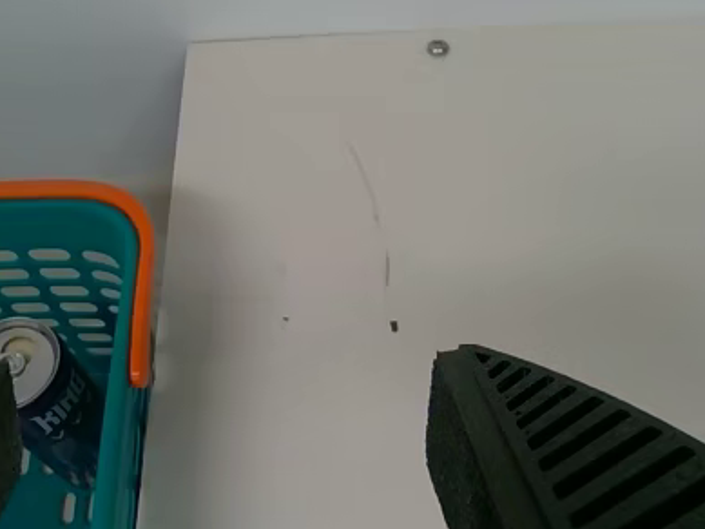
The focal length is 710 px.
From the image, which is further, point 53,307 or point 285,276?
point 53,307

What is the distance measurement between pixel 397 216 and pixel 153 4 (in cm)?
22.0

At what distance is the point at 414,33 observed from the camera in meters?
0.496

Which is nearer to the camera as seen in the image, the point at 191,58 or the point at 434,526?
the point at 434,526

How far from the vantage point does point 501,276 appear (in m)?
0.398

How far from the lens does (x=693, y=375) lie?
0.369 metres

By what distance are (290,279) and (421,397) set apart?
3.83 inches

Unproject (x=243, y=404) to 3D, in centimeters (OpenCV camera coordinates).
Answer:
(-5.6, 7.2, 35.7)

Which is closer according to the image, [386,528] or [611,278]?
[386,528]

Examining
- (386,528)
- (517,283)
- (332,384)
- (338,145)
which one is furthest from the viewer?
(338,145)

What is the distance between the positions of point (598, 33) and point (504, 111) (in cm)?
9.5

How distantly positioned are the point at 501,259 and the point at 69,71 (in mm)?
336

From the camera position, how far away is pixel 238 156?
0.442 metres

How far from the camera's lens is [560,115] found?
458 mm

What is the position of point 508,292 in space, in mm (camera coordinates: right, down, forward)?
(83, 16, 393)

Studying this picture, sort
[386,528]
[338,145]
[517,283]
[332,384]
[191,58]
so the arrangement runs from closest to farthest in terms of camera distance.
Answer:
[386,528] → [332,384] → [517,283] → [338,145] → [191,58]

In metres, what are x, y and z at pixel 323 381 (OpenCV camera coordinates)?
(-0.015, 0.061, 0.365)

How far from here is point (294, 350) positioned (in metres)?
0.373

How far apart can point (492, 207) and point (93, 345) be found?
0.928 feet

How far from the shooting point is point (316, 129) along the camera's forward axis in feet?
1.485

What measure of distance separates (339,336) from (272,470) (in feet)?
0.262

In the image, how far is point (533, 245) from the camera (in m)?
0.409

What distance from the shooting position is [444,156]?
441 millimetres
